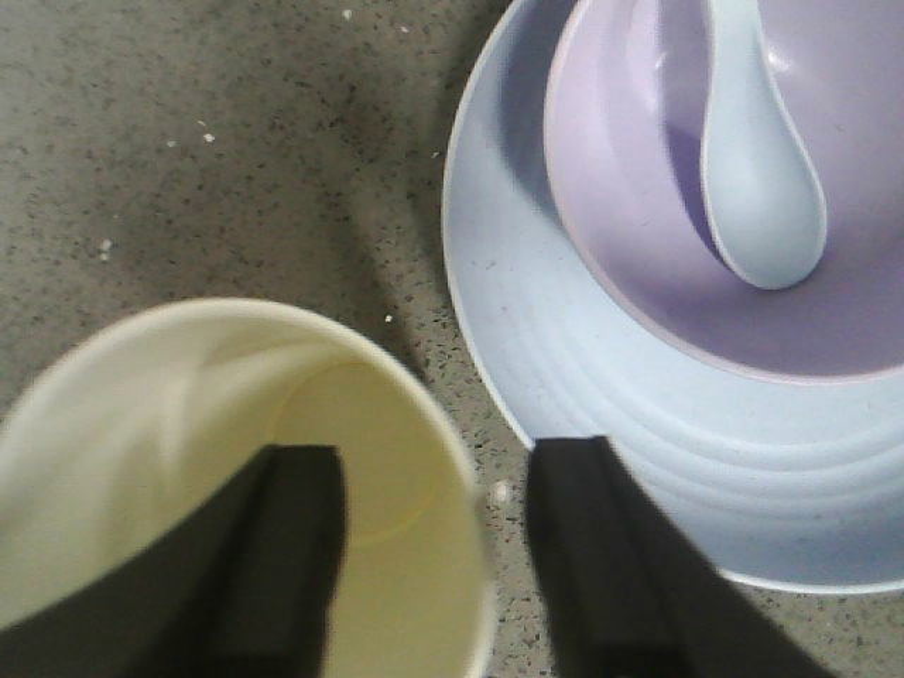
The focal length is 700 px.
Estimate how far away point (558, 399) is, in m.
0.227
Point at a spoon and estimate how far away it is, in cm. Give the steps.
Location: (764, 201)
Endpoints: (700, 155), (796, 131)
Size in pixels = √((796 - 700)² + (155 - 131)²) = 99 px
Physical size ≈ 3.3 cm
Distance from the camera = focal length × physical size / size in pixels = 700 × 3.3 / 99 = 23.3 cm
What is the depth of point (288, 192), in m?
0.249
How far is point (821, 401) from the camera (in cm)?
23.1
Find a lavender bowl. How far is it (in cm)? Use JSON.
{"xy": [626, 92], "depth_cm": 22.3}
